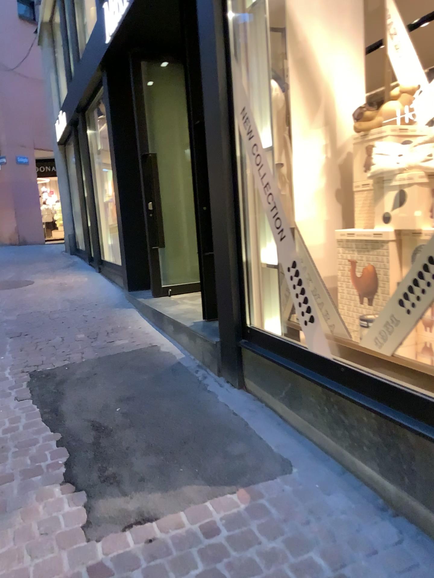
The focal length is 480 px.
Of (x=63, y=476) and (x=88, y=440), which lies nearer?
(x=63, y=476)

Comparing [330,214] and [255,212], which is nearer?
[255,212]

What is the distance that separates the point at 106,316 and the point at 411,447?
370 cm

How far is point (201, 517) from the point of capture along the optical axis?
1.86 metres

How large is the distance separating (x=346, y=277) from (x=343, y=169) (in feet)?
2.39

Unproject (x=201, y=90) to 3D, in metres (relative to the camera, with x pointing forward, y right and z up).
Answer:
(3.18, -0.10, 1.28)

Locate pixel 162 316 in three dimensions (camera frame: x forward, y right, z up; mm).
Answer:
(4375, -488, -307)

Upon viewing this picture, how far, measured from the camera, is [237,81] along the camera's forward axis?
2.75 m

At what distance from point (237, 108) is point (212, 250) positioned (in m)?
0.88

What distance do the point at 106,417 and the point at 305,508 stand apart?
4.33 ft

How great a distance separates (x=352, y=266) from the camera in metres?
2.92

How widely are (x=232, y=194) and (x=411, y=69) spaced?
1.30 meters

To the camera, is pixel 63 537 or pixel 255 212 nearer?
pixel 63 537

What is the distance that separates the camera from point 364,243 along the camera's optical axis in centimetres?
284

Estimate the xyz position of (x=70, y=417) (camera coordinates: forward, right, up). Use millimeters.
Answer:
(2779, -849, -787)

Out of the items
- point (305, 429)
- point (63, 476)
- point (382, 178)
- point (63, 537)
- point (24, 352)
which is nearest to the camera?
point (63, 537)

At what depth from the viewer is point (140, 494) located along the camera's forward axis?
203 centimetres

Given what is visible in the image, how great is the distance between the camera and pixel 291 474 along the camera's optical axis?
2.11m

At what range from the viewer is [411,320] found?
204 centimetres

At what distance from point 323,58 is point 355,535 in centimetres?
275

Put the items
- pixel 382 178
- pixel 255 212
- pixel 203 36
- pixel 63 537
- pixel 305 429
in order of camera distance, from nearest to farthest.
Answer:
pixel 63 537 → pixel 305 429 → pixel 382 178 → pixel 255 212 → pixel 203 36

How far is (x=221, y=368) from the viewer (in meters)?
3.19

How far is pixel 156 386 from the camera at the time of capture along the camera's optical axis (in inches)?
125
